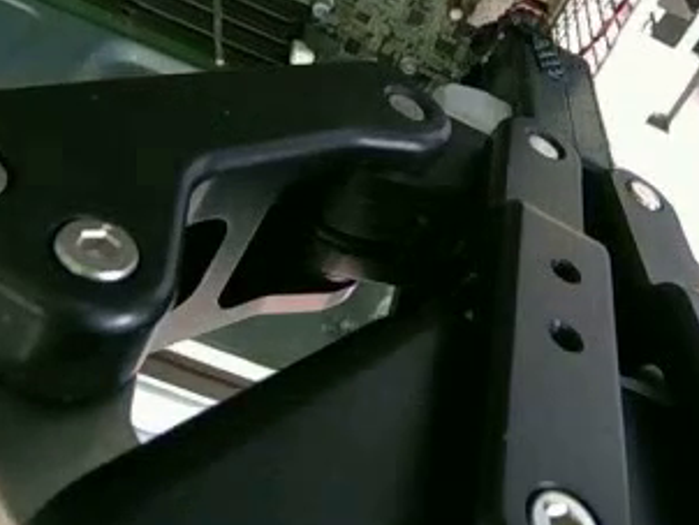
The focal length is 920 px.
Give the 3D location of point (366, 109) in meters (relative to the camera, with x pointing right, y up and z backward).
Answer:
(0.002, 0.018, -0.110)

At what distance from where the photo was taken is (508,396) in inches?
2.96

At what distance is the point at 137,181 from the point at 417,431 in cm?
3.4

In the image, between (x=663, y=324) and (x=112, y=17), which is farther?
(x=112, y=17)

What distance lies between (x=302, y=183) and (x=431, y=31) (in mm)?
270

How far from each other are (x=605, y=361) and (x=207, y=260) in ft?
0.14

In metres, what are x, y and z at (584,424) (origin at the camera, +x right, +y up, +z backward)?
(0.019, -0.013, -0.076)

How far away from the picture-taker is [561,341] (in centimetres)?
8.8

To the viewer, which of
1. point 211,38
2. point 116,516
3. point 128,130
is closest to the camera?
point 116,516

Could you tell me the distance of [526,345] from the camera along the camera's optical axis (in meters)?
0.08

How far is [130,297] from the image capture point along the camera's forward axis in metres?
0.08

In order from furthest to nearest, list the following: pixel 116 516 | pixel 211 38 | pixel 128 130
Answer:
pixel 211 38
pixel 128 130
pixel 116 516

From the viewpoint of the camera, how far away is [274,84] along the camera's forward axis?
108mm

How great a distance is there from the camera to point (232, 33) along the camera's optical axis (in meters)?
0.37

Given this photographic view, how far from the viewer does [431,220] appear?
114mm

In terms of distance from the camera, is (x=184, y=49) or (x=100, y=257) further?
(x=184, y=49)

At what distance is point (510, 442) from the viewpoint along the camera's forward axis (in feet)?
0.23

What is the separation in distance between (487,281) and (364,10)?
28.4cm

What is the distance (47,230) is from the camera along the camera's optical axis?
3.09 inches

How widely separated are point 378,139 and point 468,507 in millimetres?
50

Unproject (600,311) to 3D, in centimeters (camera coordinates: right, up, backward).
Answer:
(2.5, -0.5, -9.1)

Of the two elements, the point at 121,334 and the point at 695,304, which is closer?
the point at 121,334
